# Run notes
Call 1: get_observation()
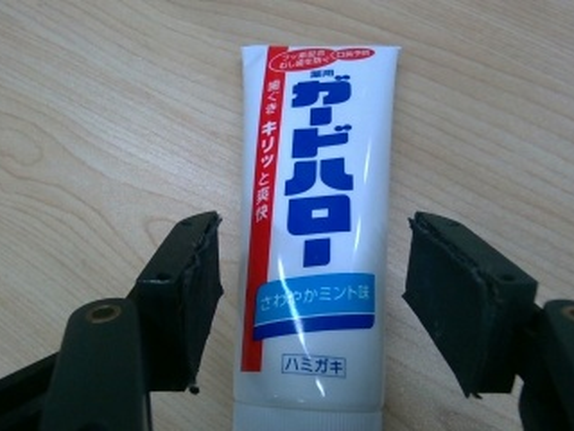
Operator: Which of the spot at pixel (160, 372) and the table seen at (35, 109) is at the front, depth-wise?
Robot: The spot at pixel (160, 372).
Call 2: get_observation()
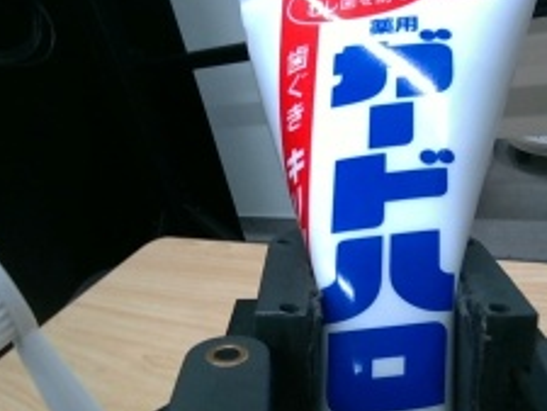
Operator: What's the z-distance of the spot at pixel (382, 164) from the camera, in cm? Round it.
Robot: ~8 centimeters.
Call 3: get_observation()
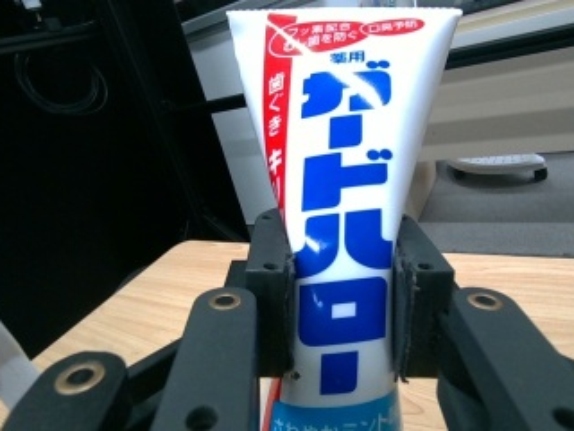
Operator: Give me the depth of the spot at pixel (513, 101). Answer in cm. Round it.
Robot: ~110 centimeters.
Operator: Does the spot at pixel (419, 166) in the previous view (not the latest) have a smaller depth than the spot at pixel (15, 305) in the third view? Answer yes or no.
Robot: Yes.
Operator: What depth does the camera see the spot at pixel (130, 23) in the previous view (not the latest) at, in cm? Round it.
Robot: ~146 centimeters.
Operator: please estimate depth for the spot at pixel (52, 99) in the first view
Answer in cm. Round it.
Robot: ~16 centimeters.
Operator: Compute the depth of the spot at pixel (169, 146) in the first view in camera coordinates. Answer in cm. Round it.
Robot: ~15 centimeters.
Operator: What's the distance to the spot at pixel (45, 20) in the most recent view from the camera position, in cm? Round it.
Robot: ~121 centimeters.
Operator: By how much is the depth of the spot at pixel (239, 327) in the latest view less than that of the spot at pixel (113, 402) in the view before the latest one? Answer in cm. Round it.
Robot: 36 centimeters.
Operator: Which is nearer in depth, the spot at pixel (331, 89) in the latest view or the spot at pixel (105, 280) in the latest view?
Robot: The spot at pixel (331, 89) in the latest view.
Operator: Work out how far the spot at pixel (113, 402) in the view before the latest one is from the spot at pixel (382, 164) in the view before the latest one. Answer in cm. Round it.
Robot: ~40 centimeters.
